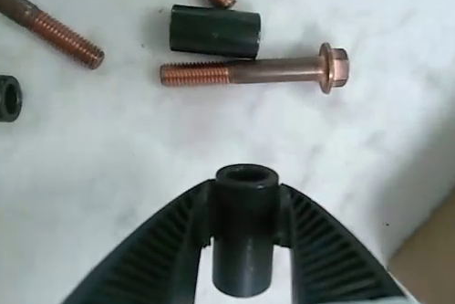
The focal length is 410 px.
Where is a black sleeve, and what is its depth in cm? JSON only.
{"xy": [245, 230], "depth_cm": 11.9}
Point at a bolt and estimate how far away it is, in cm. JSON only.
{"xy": [262, 70], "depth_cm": 15.5}
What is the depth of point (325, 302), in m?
0.08
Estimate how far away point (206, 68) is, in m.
0.15
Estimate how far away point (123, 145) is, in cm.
16.4
